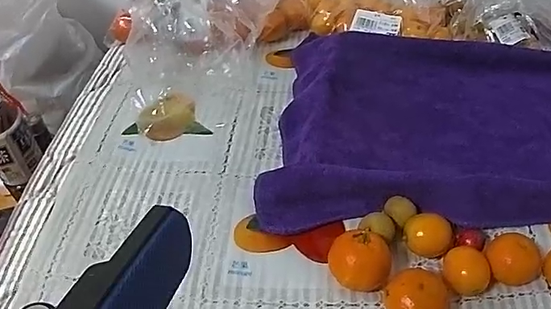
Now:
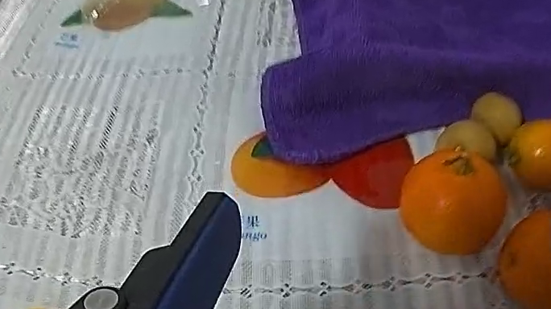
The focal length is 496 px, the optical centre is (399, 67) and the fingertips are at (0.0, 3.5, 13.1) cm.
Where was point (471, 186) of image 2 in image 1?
[367, 251]
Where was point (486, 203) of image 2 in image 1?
[376, 261]
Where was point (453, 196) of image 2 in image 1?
[356, 256]
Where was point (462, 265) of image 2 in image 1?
[365, 297]
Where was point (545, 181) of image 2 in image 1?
[426, 252]
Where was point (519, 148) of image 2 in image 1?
[408, 230]
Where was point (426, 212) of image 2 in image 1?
[341, 264]
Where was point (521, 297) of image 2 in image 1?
out of view
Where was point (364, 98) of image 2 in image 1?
[320, 196]
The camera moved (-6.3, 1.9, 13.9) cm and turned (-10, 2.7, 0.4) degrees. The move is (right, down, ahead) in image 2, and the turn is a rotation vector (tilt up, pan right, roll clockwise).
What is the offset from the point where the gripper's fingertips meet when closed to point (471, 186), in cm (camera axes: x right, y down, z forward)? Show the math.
Same point in image 1: (367, 251)
Lens distortion: small
With the camera's turn undone = (367, 251) rotated by (10, -2.7, -0.4) degrees = (346, 158)
Parallax in x = 346 − 471 = -125 px
Pixels from centre = 346 − 399 = -53 px
Depth = (focal length × move right − pixels from centre × move ahead) / parallax = (496 × (-6.3) − (-53) × 13.9) / (-125) = (-3124.8 − (-736.7)) / (-125) = -2388.1 / (-125) = 19.1 cm
Right of the camera = (x − centre x) × depth / focal length = (471 − 399) × 19.1 / 496 = 2.8 cm
Down from the camera = (y − centre y) × depth / focal length = (186 − 67) × 19.1 / 496 = 4.6 cm
From the fingertips = (right, down, depth) − fingertips = (2.8, 4.6, 19.1) − (0.0, 3.5, 13.1) = (2.8, 1.1, 6.0) cm
Would closing now pinch that exact spot? no
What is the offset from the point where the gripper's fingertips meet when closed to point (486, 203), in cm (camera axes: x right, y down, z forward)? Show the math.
Same point in image 1: (376, 261)
Lens distortion: small
With the camera's turn undone = (376, 261) rotated by (10, -2.7, -0.4) degrees = (355, 167)
Parallax in x = 355 − 486 = -131 px
Pixels from centre = 355 − 399 = -44 px
Depth = (focal length × move right − pixels from centre × move ahead) / parallax = (496 × (-6.3) − (-44) × 13.9) / (-131) = (-3124.8 − (-611.6)) / (-131) = -2513.2 / (-131) = 19.2 cm
Right of the camera ≈ 3.5 cm
Down from the camera ≈ 5.5 cm
From the fingertips = (right, down, depth) − fingertips = (3.5, 5.5, 19.2) − (0.0, 3.5, 13.1) = (3.5, 2.0, 6.1) cm
Would closing now pinch that exact spot? no
